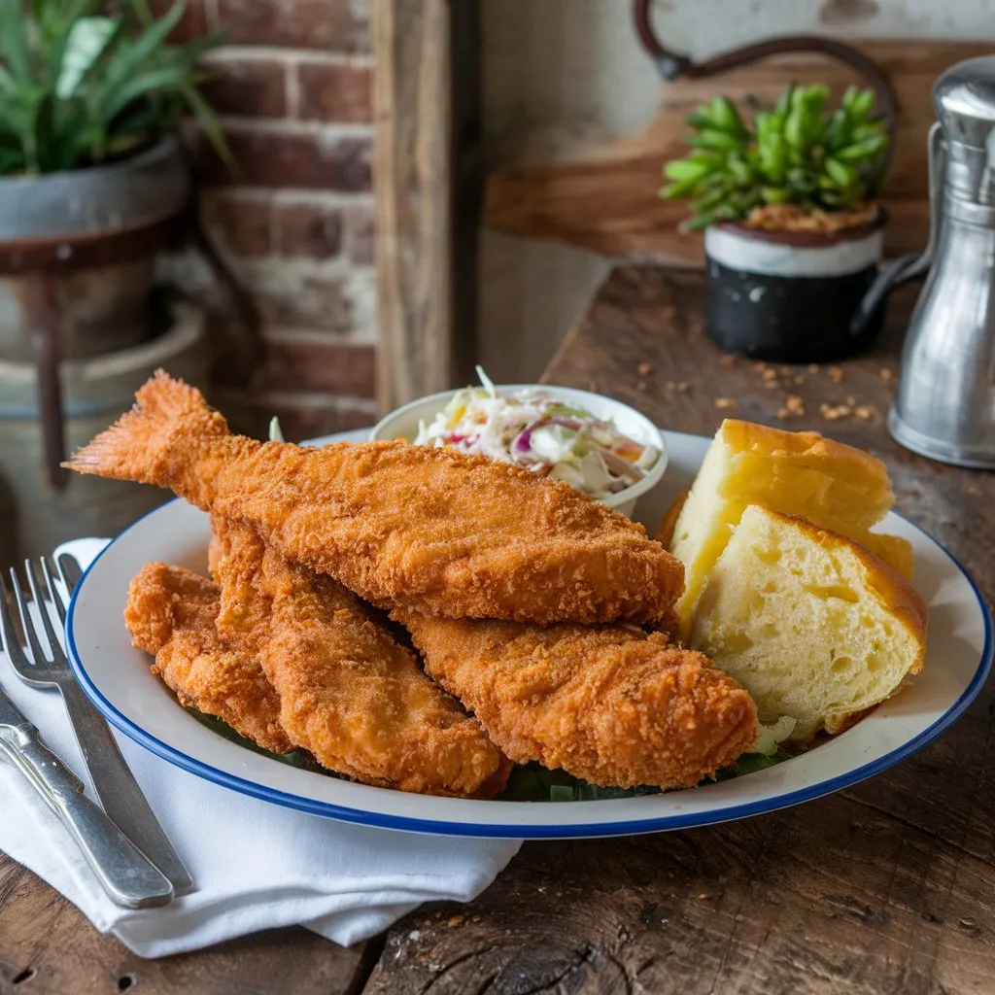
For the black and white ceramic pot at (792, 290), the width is 3.0 inches.
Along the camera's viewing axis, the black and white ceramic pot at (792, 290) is 35.8 inches out.
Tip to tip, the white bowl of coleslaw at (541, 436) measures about 4.3 inches.
